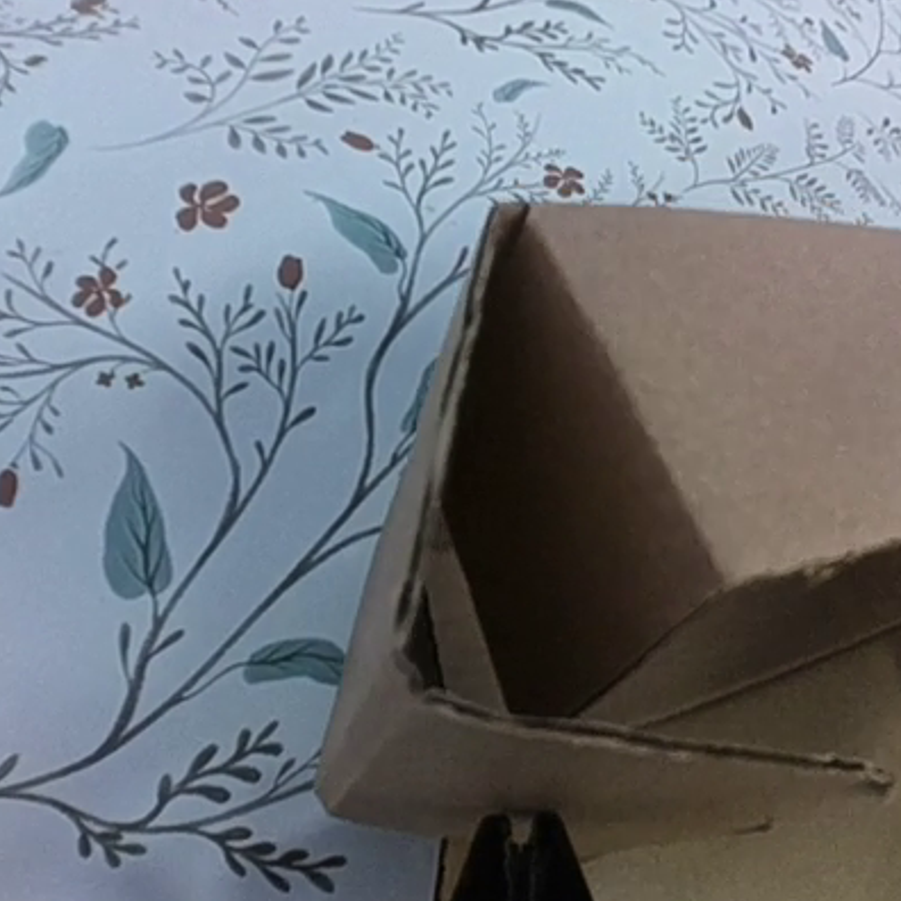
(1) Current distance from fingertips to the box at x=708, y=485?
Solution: 5.9 cm.
